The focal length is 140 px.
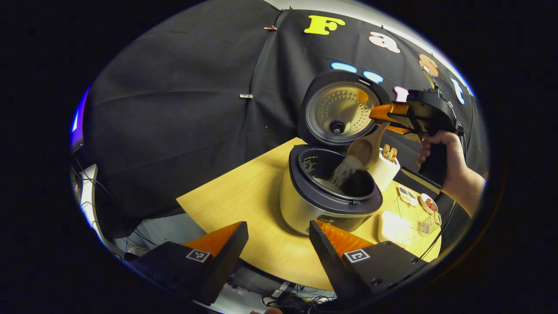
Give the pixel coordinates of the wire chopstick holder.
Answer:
(429,222)

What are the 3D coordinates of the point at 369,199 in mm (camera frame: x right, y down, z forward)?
(186, 96, 233)

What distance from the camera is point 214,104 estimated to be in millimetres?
664

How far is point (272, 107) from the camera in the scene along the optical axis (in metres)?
0.883

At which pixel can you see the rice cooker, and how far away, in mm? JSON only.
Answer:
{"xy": [324, 205], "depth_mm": 207}

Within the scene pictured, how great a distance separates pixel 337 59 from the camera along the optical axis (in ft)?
1.966

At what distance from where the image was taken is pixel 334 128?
13.83 inches

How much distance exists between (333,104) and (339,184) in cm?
26.8

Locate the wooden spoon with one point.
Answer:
[362, 149]

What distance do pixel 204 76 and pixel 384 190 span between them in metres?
1.110

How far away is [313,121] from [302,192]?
219 mm

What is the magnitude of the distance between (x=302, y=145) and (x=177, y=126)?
60.3 centimetres

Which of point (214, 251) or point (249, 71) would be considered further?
point (249, 71)

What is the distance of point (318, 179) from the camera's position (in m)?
0.426

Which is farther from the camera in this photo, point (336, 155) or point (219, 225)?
point (336, 155)

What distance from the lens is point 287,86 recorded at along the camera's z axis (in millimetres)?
797

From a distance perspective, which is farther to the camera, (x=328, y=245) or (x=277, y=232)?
(x=277, y=232)

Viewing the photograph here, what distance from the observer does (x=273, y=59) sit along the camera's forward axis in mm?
741

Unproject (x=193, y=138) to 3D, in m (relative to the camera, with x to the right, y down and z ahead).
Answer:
(-0.476, -0.126, 0.652)

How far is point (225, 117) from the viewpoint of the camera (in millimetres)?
785
